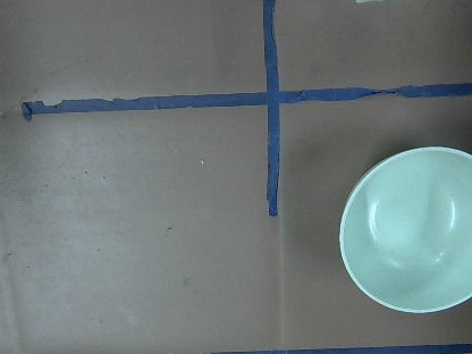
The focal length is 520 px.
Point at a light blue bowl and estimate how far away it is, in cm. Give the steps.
Pixel: (427, 227)
Opposite edges: (410, 150), (442, 309)
Span in pixels = √((442 − 410)² + (309 − 150)²) = 162 px
Real span ≈ 13.2 cm
Depth = focal length × real span / span in pixels = 520 × 13.2 / 162 = 42.4 cm
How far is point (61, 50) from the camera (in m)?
0.421
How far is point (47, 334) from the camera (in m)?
0.491
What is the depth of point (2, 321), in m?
0.487
